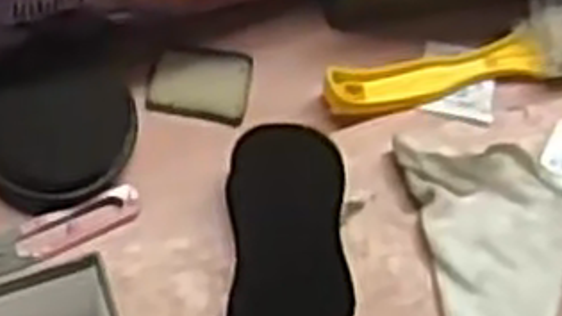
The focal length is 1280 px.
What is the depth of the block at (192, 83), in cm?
76.9
